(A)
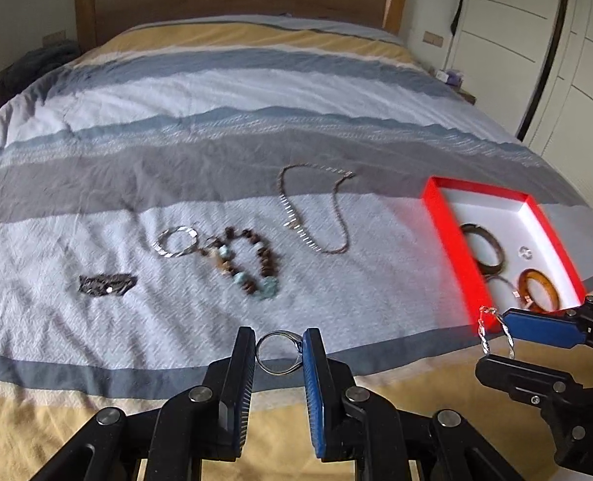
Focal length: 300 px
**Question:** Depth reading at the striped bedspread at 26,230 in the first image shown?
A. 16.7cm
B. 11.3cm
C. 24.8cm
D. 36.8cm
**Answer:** C. 24.8cm

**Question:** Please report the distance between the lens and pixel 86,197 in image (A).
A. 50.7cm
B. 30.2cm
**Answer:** B. 30.2cm

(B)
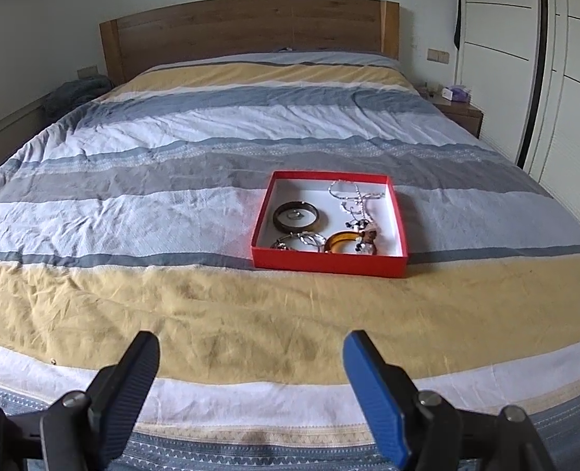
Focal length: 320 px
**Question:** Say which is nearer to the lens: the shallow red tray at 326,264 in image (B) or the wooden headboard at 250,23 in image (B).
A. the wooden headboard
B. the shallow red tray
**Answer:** B. the shallow red tray

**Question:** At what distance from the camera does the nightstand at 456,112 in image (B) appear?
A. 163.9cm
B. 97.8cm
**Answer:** A. 163.9cm

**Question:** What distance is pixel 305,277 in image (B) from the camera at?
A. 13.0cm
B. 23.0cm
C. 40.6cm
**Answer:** C. 40.6cm

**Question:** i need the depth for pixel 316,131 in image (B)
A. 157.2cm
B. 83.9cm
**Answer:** B. 83.9cm

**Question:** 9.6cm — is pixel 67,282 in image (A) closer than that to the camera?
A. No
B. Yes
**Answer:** A. No

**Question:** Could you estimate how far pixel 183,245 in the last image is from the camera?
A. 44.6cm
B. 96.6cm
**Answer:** A. 44.6cm

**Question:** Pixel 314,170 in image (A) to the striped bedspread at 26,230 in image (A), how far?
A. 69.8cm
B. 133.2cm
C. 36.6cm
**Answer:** C. 36.6cm

